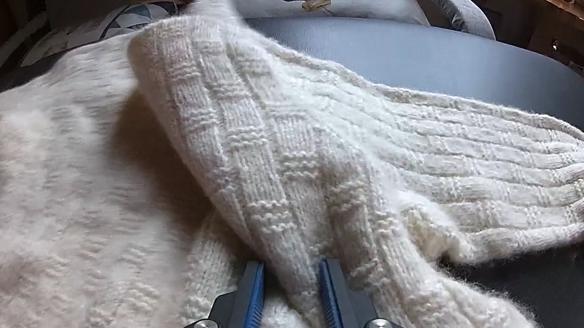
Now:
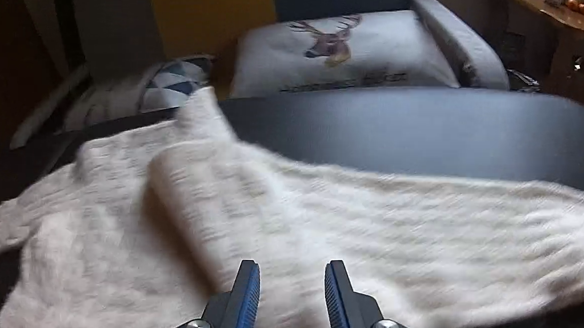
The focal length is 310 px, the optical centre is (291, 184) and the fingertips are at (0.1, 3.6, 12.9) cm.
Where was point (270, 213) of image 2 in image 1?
[278, 96]
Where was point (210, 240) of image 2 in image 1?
[202, 129]
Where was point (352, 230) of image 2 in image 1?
[377, 131]
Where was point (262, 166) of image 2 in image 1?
[261, 47]
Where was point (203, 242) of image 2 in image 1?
[193, 133]
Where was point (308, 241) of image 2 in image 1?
[330, 131]
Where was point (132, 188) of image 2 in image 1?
[120, 87]
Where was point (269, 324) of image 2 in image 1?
[280, 234]
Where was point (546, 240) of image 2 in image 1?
[571, 166]
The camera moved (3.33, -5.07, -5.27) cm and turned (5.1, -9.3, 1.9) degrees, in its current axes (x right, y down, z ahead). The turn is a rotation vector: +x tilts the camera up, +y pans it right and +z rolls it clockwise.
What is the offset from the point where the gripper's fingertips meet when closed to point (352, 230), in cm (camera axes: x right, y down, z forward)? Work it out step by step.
Same point in image 1: (377, 131)
Lens distortion: small
Without the rotation = (377, 131) rotated by (-5.1, 9.3, -1.9) degrees = (431, 153)
Parallax in x = 431 − 352 = 79 px
Pixels from centre = 431 − 291 = 140 px
Depth = (focal length × move right − pixels from centre × move ahead) / parallax = (310 × 3.33 − 140 × (-5.27)) / 79 = (1032.3 − (-737.8)) / 79 = 1770.1 / 79 = 22.4 cm
Right of the camera = (x − centre x) × depth / focal length = (352 − 291) × 22.4 / 310 = 4.4 cm
Down from the camera = (y − centre y) × depth / focal length = (230 − 184) × 22.4 / 310 = 3.3 cm
Offset = (right, down, depth) − fingertips = (4.4, 3.3, 22.4) − (0.1, 3.6, 12.9) = (4.3, -0.3, 9.5) cm
Between the fingers? no
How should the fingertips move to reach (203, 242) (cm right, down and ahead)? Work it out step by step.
Same point in image 1: (193, 133)
Lens distortion: small
Without the rotation = (193, 133) rotated by (-5.1, 9.3, -1.9) degrees = (246, 165)
Parallax in y = 165 − 242 = -77 px
Pixels from centre = 165 − 184 = -19 px
Depth = (focal length × move down − pixels from centre × move ahead) / parallax = (310 × (-5.07) − (-19) × (-5.27)) / (-77) = (-1571.7 − 100.13) / (-77) = -1671.83 / (-77) = 21.7 cm
Right of the camera ≈ -6.5 cm
Down from the camera ≈ 4.3 cm
Offset = (right, down, depth) − fingertips = (-6.5, 4.3, 21.7) − (0.1, 3.6, 12.9) = (-6.6, 0.7, 8.8) cm
Between the fingers? no
